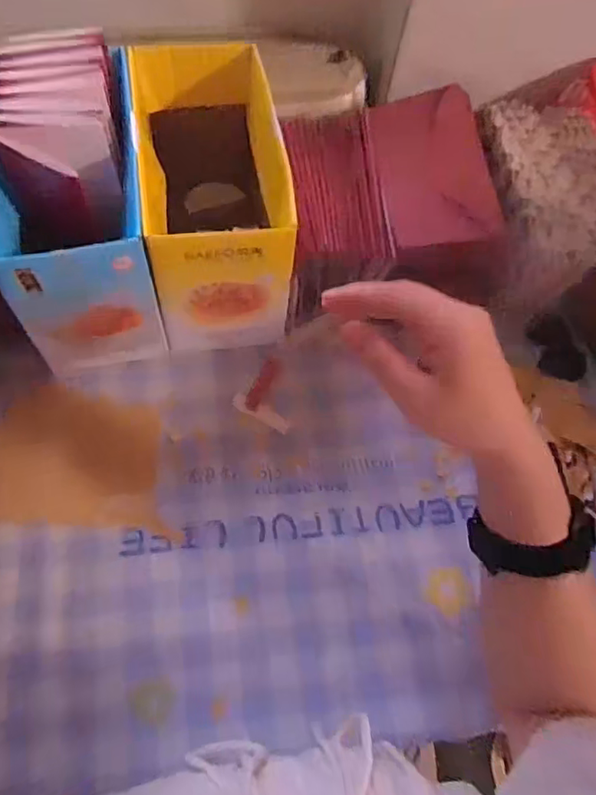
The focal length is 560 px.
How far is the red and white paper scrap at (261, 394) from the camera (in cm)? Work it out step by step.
Opposite edges: (272, 357), (272, 430)
True size ≈ 6.8 cm
Size in pixels = 430 − 357 = 73 px
Distance from the camera = focal length × true size ÷ size in pixels = 560 × 6.8 ÷ 73 = 52.2 cm
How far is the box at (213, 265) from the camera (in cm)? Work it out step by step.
Opposite edges: (204, 43), (231, 347)
True size ≈ 28.7 cm
Size in pixels = √((231 − 204)² + (347 − 43)²) = 305 px
Distance from the camera = focal length × true size ÷ size in pixels = 560 × 28.7 ÷ 305 = 52.7 cm
